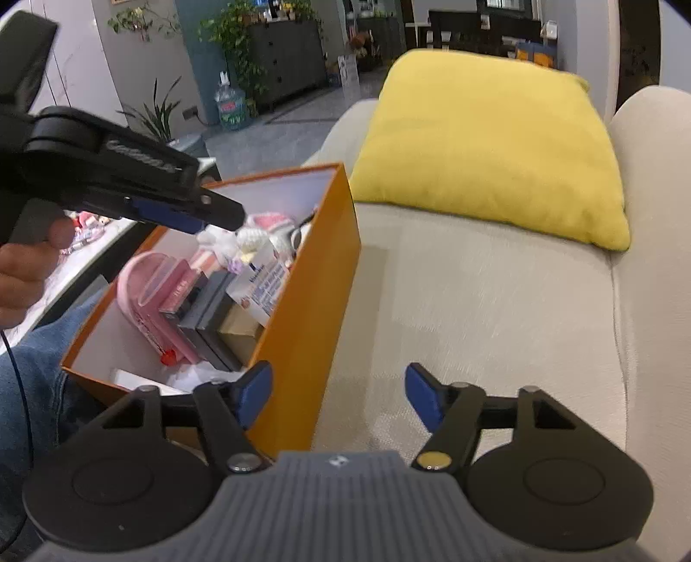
Query: Estimate depth: the spot at pixel 492,375.
Result: 26.6 centimetres or so.
Query: please estimate depth for the spot at pixel 445,128
Result: I'd say 41.6 centimetres.
Query: What's the distance from my viewpoint to the spot at pixel 419,154?
Result: It's roughly 43.0 centimetres from the lens.
Query: Compute the depth of the spot at pixel 499,356 in camera coordinates.
Result: I'd say 27.8 centimetres.
Query: What is the true 3D distance from the spot at pixel 227,273 to the spot at pixel 492,375?
Result: They're about 26.9 centimetres apart.
